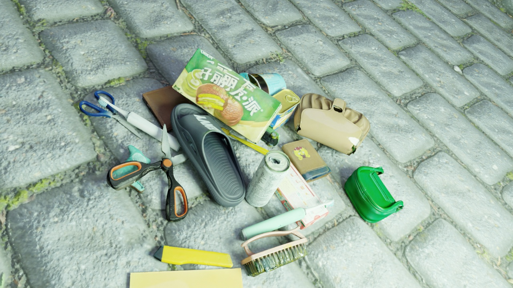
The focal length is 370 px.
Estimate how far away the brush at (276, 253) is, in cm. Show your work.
Edge pixels: (240, 262), (306, 237)
Physical span across the view ≈ 14.1 cm
Apparent span = √((306 - 240)² + (262 - 237)²) = 71 px
Distance = focal length × physical span / apparent span = 370 × 14.1 / 71 = 73.5 cm
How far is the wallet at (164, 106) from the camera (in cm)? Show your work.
Edge pixels: (142, 94), (192, 103)
Physical span across the view ≈ 12.5 cm
Apparent span = √((192 - 142)² + (103 - 94)²) = 51 px
Distance = focal length × physical span / apparent span = 370 × 12.5 / 51 = 90.7 cm
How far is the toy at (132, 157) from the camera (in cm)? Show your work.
Edge pixels: (129, 145), (141, 192)
Physical span across the view ≈ 10.4 cm
Apparent span = √((141 - 129)² + (192 - 145)²) = 49 px
Distance = focal length × physical span / apparent span = 370 × 10.4 / 49 = 78.5 cm
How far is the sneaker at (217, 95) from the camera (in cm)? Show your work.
Edge pixels: (191, 57), (243, 134)
Physical span across the view ≈ 24.0 cm
Apparent span = √((243 - 191)² + (134 - 57)²) = 93 px
Distance = focal length × physical span / apparent span = 370 × 24.0 / 93 = 95.5 cm
